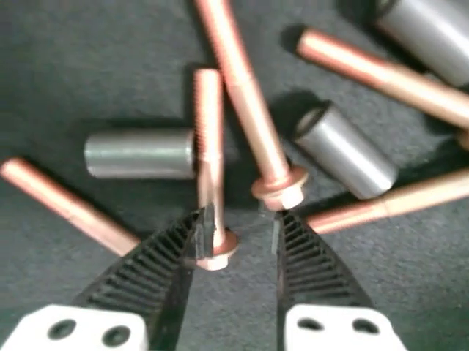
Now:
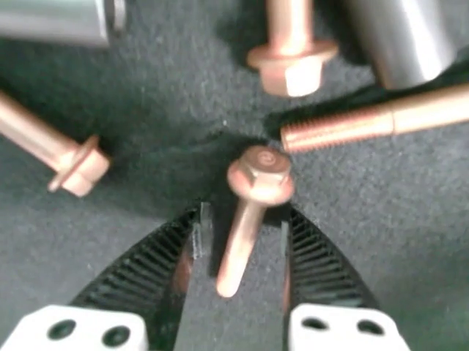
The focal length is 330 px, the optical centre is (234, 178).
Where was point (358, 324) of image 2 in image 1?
on the gripper
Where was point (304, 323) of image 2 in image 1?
on the gripper
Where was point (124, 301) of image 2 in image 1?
on the gripper
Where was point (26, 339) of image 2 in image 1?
on the gripper
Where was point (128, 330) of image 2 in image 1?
on the gripper
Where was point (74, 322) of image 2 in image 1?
on the gripper
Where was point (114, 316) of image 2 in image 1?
on the gripper
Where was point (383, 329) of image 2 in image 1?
on the gripper
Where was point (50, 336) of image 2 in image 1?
on the gripper
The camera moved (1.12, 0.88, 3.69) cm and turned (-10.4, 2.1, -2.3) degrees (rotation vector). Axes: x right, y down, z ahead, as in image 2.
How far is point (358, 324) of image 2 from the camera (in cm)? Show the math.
Same point in image 1: it moves with the camera, so can't triangulate
Estimated depth ≈ 7.7 cm
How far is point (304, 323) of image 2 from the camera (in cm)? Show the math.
Same point in image 1: it moves with the camera, so can't triangulate
Estimated depth ≈ 7.7 cm
